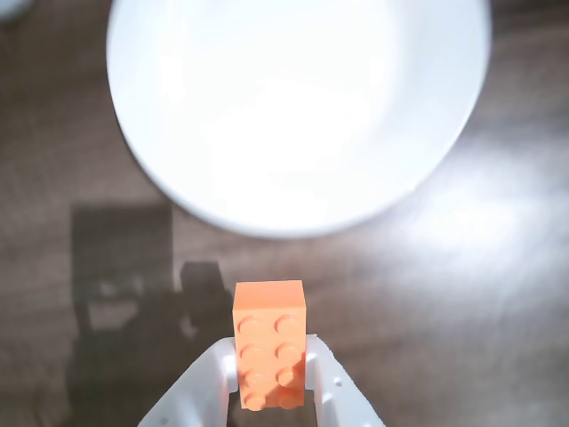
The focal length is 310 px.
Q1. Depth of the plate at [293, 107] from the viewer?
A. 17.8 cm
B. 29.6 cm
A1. A

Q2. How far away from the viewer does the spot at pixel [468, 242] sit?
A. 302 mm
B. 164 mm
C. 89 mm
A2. B

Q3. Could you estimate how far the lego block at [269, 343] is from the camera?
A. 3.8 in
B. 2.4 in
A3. A

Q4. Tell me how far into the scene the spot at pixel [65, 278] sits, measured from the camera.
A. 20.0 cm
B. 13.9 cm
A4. A

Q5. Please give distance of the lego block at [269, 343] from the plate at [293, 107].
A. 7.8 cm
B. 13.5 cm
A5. B

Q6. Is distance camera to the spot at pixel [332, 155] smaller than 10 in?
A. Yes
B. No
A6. A

